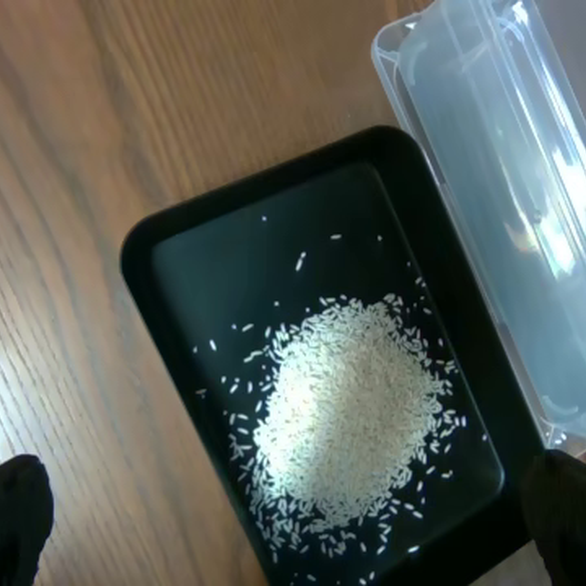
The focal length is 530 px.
How far should you strafe to line up with the black tray near (209,254) in cm? Leave out the unit. Positive means right. Answer: -4.4
How far ahead of the fingertips is the black tray near (209,254), measured along the gripper's pointing direction in cm? Leave out the unit. Answer: 21.9
